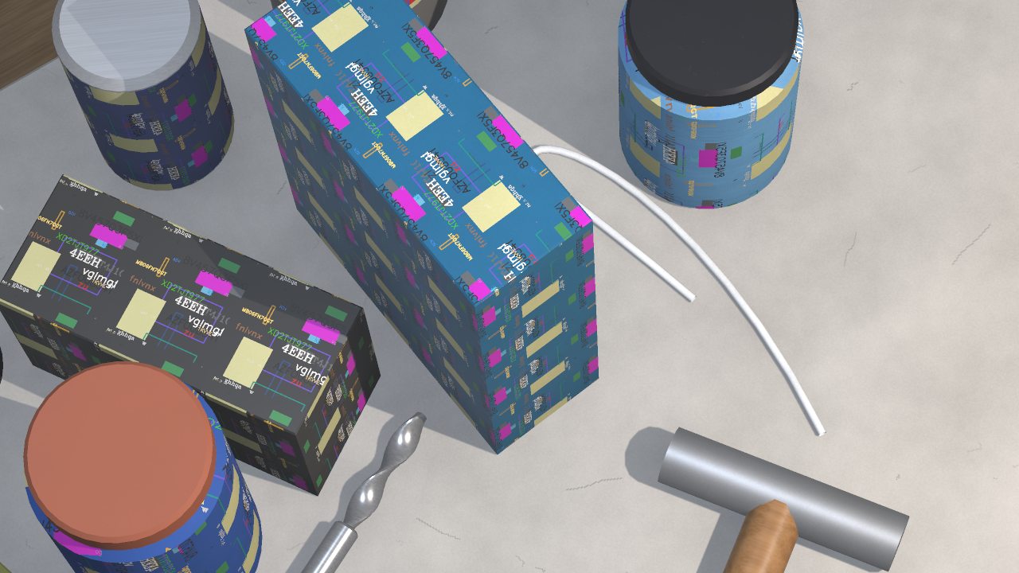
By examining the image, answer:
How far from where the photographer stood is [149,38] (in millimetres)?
1270

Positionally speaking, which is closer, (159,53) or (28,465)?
(28,465)

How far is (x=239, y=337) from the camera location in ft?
4.104

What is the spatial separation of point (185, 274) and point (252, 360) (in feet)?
0.164

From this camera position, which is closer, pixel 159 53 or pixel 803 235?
pixel 159 53

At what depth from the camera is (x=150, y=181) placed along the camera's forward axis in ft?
4.472

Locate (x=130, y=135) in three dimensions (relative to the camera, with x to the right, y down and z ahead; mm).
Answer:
(-171, -68, 1312)

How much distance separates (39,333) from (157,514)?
0.150m

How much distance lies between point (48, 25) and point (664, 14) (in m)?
0.807

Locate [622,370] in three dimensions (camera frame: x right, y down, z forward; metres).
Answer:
(0.052, 0.039, 1.337)

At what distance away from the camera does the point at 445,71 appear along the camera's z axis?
3.857 ft

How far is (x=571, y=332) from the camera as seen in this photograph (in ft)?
4.104

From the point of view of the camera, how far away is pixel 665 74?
1.247m

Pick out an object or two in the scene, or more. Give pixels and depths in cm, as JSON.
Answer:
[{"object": "hammer", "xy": [779, 507], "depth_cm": 128.4}]

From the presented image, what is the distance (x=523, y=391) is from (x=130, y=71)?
0.222 meters

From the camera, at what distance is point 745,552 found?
50.36 inches

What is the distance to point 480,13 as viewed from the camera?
140.3 cm

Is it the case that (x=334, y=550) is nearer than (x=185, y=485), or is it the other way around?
(x=185, y=485)
